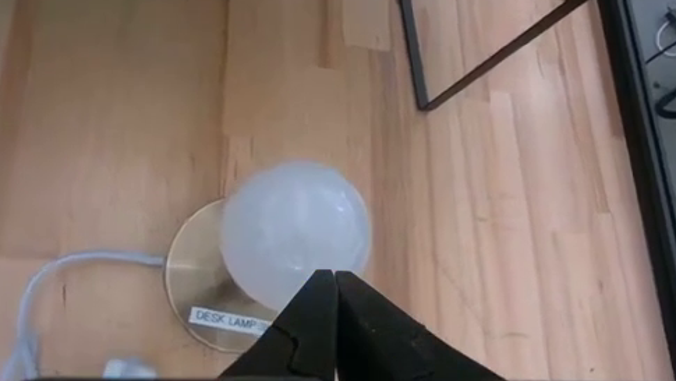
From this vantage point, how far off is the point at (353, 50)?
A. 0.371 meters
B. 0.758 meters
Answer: A
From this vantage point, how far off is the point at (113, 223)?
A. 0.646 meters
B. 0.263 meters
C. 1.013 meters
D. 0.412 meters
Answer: B
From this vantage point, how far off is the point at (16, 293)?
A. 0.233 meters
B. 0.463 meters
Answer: A
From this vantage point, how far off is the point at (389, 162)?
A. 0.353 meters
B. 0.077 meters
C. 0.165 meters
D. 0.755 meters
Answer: A
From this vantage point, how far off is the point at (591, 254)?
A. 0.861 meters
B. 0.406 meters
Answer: B
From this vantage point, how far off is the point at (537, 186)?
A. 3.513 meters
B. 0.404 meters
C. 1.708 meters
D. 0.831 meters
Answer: B
